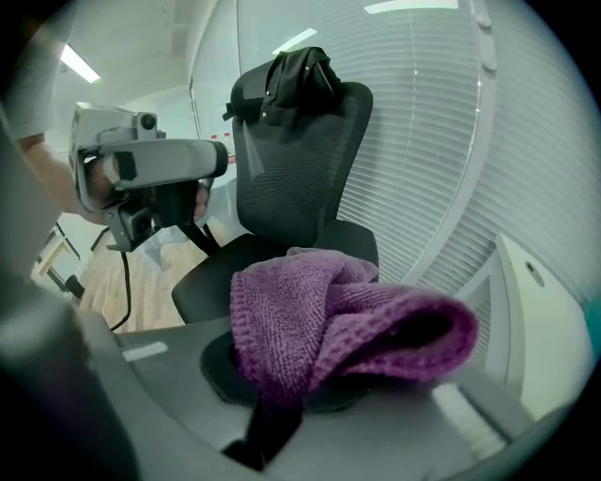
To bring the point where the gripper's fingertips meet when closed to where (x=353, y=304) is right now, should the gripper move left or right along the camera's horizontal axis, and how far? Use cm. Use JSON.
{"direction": "right", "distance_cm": 3.8}

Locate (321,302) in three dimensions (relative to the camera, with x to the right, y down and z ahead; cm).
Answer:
(1.2, 3.5, 6.9)

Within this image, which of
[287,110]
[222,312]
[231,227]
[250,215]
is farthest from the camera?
[231,227]

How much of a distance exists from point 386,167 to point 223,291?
666 mm

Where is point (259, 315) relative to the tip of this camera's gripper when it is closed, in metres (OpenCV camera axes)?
(-0.013, -0.012, -0.040)

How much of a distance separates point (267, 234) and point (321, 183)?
333 millimetres

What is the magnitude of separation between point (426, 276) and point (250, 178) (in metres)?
0.735

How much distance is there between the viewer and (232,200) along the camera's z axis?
2.137 ft

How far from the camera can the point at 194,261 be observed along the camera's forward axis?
1183 millimetres

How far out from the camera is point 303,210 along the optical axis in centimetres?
46.6

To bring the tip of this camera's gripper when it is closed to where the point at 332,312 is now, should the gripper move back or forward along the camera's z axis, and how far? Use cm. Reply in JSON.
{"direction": "back", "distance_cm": 3.5}

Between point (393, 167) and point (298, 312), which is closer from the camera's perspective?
point (298, 312)

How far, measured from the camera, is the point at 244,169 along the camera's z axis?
519 mm

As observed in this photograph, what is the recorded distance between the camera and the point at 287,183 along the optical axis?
0.455 metres

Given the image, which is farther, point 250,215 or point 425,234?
point 250,215

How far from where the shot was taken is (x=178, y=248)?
132.3 cm

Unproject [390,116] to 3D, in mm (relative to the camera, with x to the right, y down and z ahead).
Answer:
(252, -329, 277)

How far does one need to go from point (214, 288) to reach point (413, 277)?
28.31 inches

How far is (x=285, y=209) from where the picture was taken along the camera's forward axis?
1.622ft

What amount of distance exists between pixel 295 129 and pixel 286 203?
244 mm

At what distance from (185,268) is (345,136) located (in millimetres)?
1549

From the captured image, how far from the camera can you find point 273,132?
0.415 meters

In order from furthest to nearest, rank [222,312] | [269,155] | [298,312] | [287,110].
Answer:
[269,155], [222,312], [287,110], [298,312]

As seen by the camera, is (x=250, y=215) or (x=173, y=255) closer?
(x=250, y=215)

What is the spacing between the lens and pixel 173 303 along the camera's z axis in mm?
897

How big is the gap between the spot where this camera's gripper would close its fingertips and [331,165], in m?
0.383

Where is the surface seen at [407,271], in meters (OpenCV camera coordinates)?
(0.398, 0.132, 0.435)
